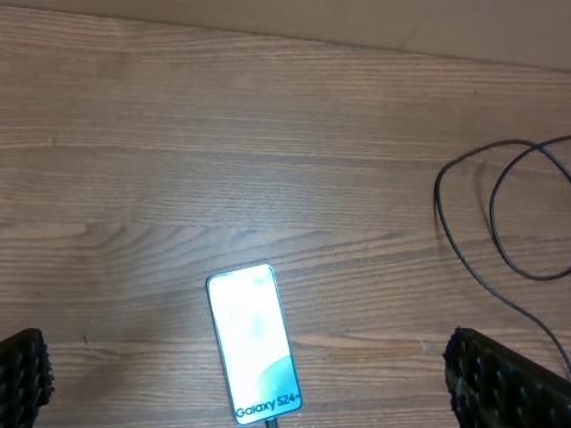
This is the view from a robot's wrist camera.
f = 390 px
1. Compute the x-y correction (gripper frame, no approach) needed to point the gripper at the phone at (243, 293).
right: 0.9 centimetres; down: 19.2 centimetres
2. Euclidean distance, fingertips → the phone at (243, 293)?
33.4 centimetres
